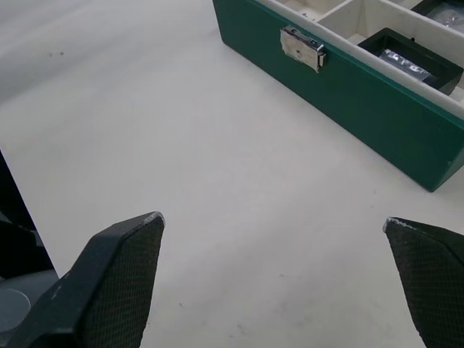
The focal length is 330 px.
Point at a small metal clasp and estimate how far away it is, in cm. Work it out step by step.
Pixel: (301, 47)
Opposite edges: (295, 59), (308, 36)
Apparent span = sqrt((308 - 295)**2 + (59 - 36)**2) = 26 px
Actual span ~ 1.7 cm
Distance = focal length * actual span / apparent span = 330 * 1.7 / 26 = 21.6 cm
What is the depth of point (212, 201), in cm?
21.3
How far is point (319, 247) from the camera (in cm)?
18.7
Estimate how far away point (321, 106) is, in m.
0.235
